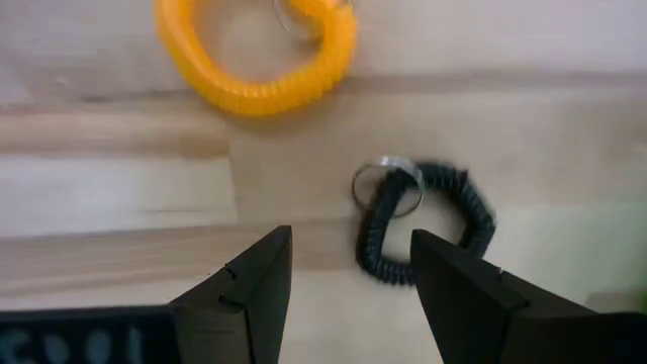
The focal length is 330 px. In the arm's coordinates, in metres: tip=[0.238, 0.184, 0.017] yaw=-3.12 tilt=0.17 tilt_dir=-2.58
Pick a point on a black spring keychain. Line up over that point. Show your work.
Black spring keychain: at (428, 176)
Going straight down, the gripper lands at: (340, 212)
Gap right in the image ≈ 0.035 m
Gap up in the image ≈ 0.015 m
Image right, in the arm's axes = (cos(yaw), sin(yaw)) = (cos(-3.12), sin(-3.12)) = (-1.000, -0.022)
Image up, in the arm's axes = (-sin(yaw), cos(yaw)) = (0.022, -1.000)
Move = gap right × image right + gap up × image up = 0.035 × (-1.000, -0.022) + 0.015 × (0.022, -1.000) = (-0.035, -0.016) m
Target = tip + move = (0.238, 0.184) + (-0.035, -0.016) = (0.203, 0.168) m
Distance to move = √((-0.035)² + (-0.016)²) = 0.038 m
Lined up before moving (within 0.02 m)? 0.038 ≥ 0.02, so no
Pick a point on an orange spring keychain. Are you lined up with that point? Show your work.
Orange spring keychain: at (248, 99)
Going straight down, the gripper lands at: (340, 212)
Gap right in the image ≈ -0.034 m
Gap up in the image ≈ 0.046 m
Image right, in the arm's axes = (cos(yaw), sin(yaw)) = (cos(-3.12), sin(-3.12)) = (-1.000, -0.022)
Image up, in the arm's axes = (-sin(yaw), cos(yaw)) = (0.022, -1.000)
Move = gap right × image right + gap up × image up = -0.034 × (-1.000, -0.022) + 0.046 × (0.022, -1.000) = (0.035, -0.045) m
Target = tip + move = (0.238, 0.184) + (0.035, -0.045) = (0.273, 0.139) m
Distance to move = √(0.035² + (-0.045)²) = 0.057 m
Lined up (within 0.02 m)? 0.057 ≥ 0.02, so no
